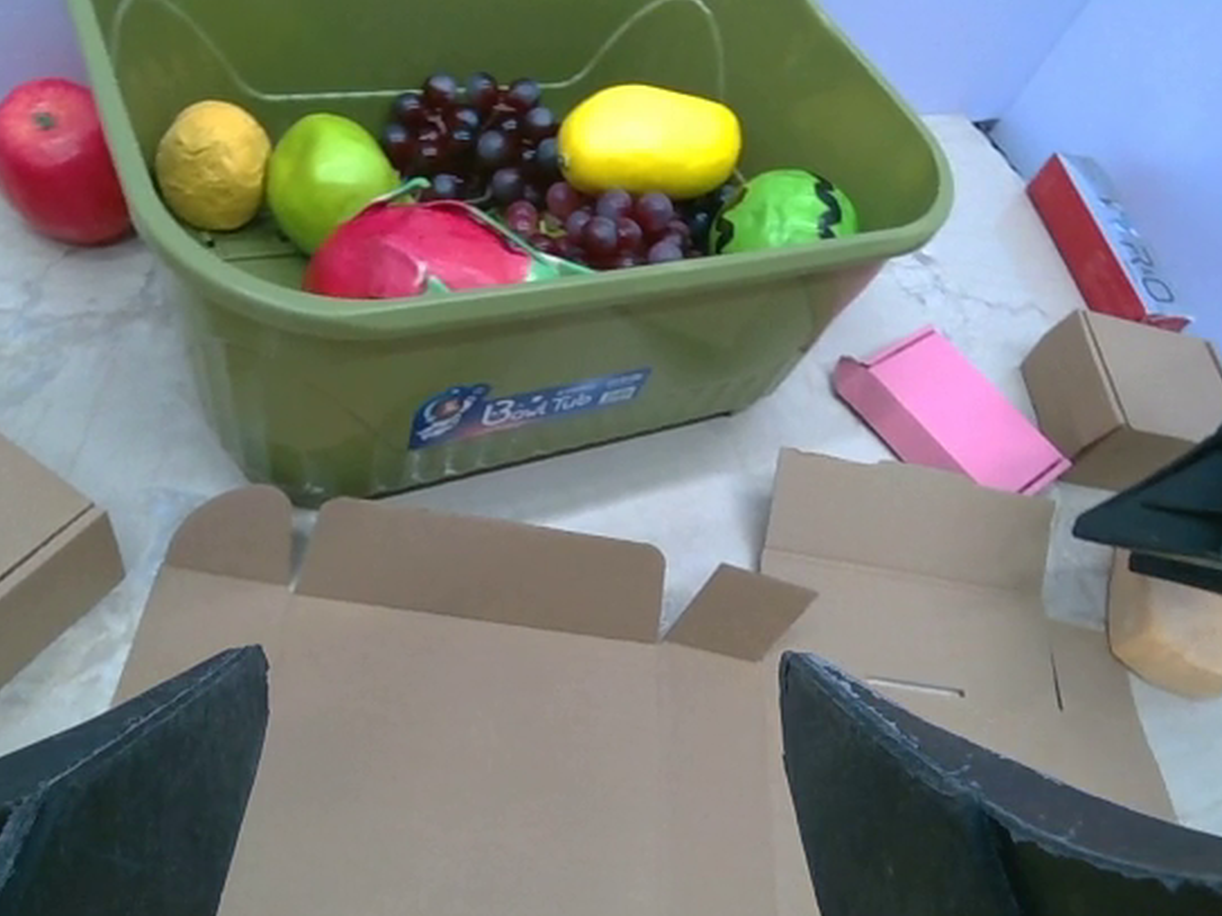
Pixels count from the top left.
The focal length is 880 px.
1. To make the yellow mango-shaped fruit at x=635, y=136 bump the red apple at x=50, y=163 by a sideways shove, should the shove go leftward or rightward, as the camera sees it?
Leftward.
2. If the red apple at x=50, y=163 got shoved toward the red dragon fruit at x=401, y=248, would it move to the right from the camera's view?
Yes.
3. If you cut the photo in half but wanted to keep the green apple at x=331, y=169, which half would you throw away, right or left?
Right.
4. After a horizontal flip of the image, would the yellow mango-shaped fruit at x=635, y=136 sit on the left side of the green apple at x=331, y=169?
Yes.
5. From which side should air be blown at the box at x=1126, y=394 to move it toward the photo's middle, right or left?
Right.
